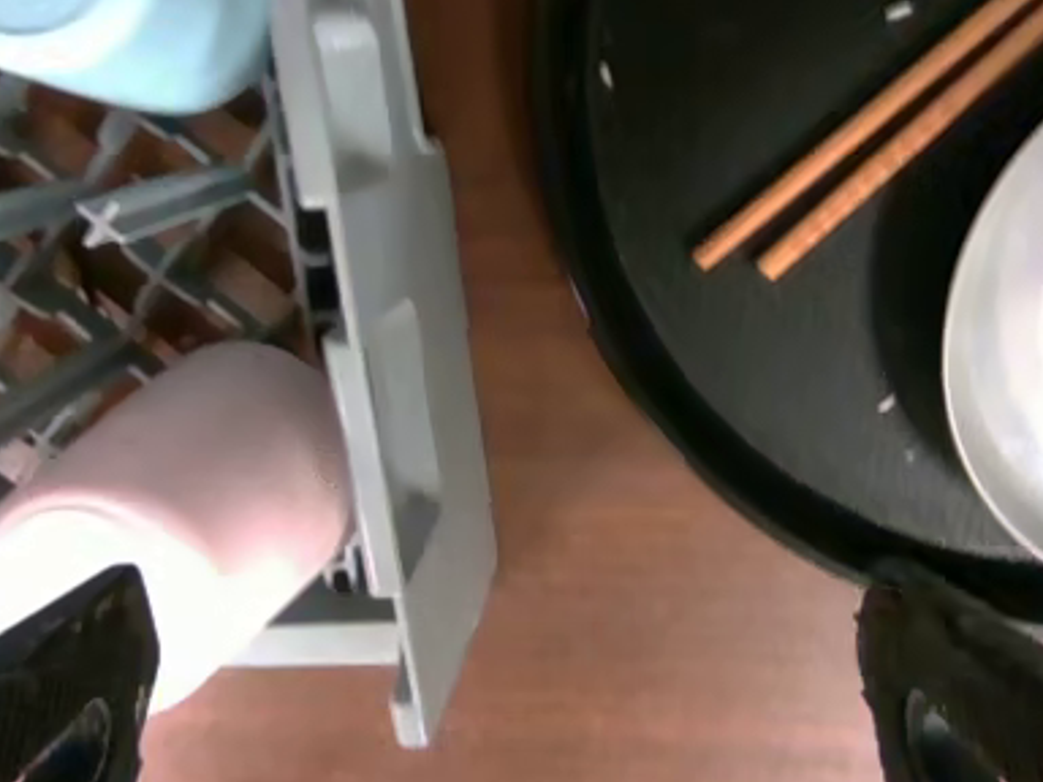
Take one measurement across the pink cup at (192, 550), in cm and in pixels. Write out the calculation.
Physical span ≈ 6.2 cm
Opposite edges: (95, 425), (256, 634)
Span in the image = √((256 − 95)² + (634 − 425)²) = 264 px
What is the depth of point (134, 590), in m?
0.092
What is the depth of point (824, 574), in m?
0.311
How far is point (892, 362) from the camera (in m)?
0.287
